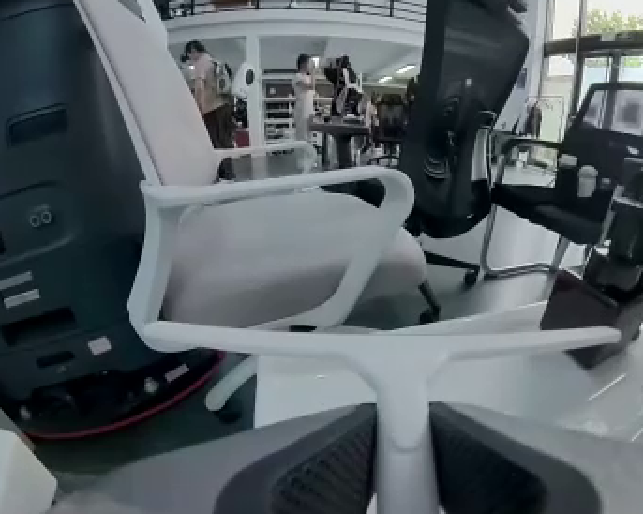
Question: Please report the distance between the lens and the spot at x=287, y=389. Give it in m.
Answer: 0.193 meters

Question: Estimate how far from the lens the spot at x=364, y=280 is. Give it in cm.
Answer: 37.0 centimeters

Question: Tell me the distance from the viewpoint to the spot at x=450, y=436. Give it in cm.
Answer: 7.9 centimeters

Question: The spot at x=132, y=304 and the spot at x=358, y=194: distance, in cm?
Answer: 65.5 centimeters

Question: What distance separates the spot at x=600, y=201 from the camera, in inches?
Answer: 27.4 inches

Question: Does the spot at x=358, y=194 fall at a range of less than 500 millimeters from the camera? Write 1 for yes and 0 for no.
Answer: 0

